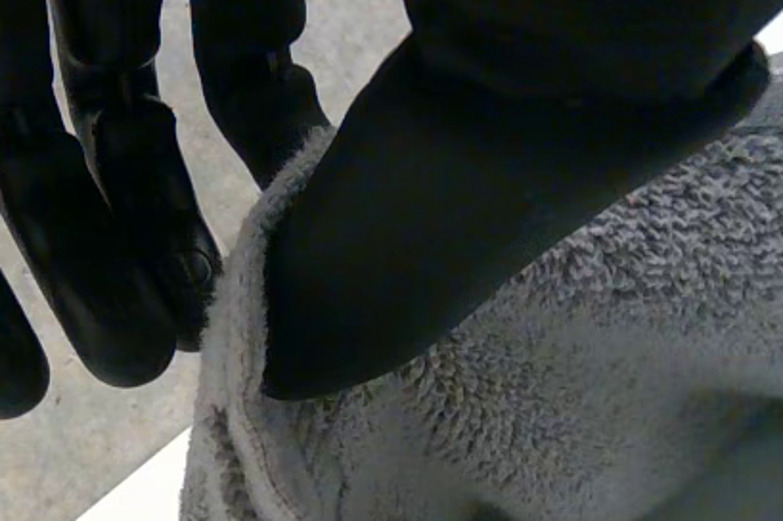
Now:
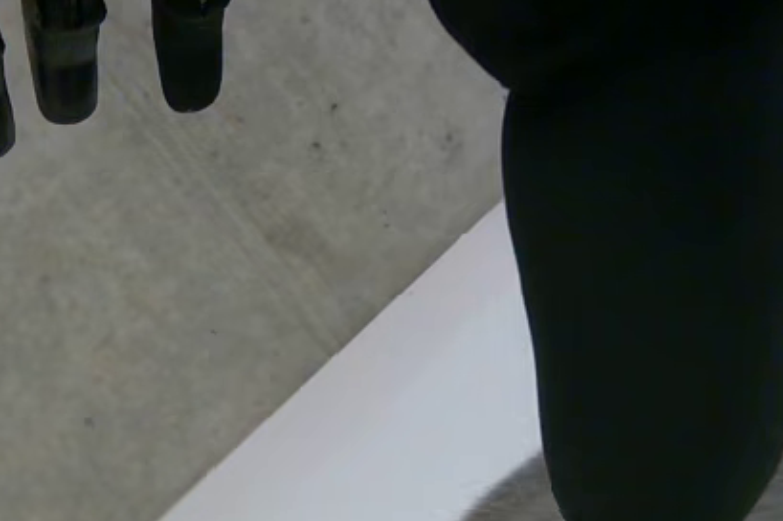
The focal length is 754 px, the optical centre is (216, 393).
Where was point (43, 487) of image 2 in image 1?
[14, 454]
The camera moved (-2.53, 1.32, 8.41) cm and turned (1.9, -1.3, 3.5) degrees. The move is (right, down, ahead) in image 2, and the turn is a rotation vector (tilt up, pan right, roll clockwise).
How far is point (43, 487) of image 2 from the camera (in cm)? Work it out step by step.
In image 1: (14, 454)
Lens distortion: small
Corrected for the turn = (14, 454) rotated by (-1.9, 1.3, -3.5) degrees = (36, 490)
Disparity in x = 36 - 43 = -7 px, too small to triangulate
Depth: about 61.6 cm
